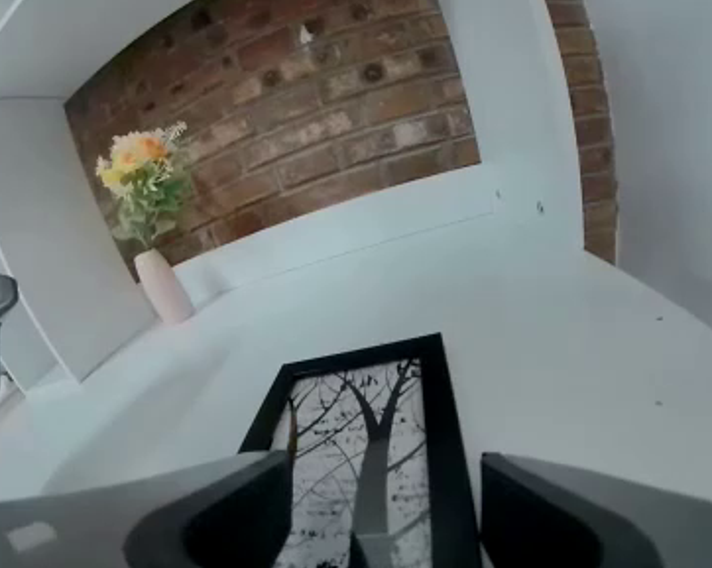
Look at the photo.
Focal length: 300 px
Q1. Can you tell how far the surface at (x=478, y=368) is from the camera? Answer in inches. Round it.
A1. 6in from the camera.

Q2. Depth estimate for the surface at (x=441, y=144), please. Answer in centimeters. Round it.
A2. Maybe 50cm.

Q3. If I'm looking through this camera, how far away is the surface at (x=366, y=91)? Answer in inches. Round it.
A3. Close to 19in.

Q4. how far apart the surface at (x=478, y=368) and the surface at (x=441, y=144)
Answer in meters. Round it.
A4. About 0.46m.

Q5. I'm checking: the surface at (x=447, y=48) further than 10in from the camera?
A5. yes

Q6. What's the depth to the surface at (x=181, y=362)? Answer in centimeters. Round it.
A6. Close to 30cm.

